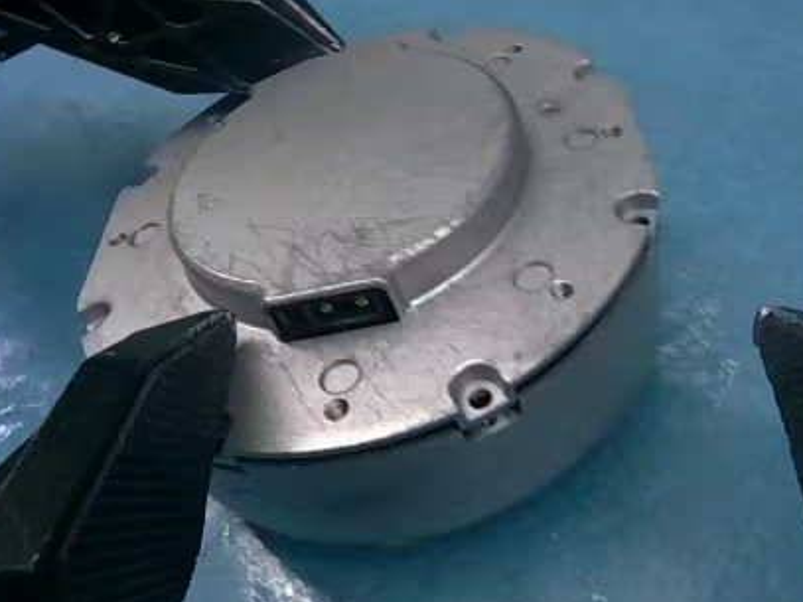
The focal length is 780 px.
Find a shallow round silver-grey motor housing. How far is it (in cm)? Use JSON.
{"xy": [421, 220], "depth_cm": 10.7}
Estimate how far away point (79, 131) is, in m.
0.234
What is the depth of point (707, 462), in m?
0.126
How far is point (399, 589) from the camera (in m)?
0.126
